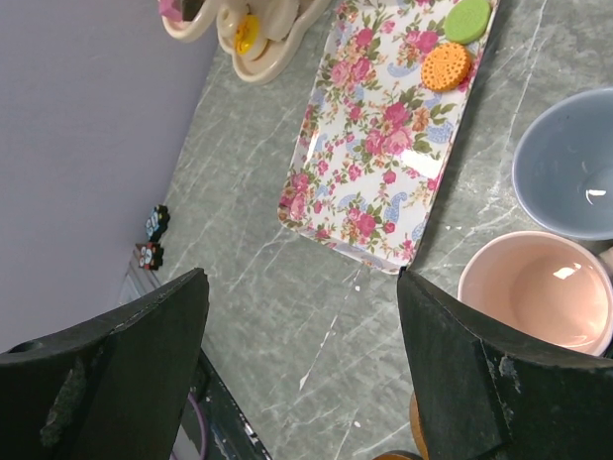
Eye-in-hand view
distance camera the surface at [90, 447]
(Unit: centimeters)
7.6 cm
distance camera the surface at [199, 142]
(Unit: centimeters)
73.0 cm
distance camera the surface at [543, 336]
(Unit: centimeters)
29.4 cm
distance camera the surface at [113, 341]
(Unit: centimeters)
8.2 cm
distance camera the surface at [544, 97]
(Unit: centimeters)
31.9 cm
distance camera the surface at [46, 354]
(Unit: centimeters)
6.9 cm
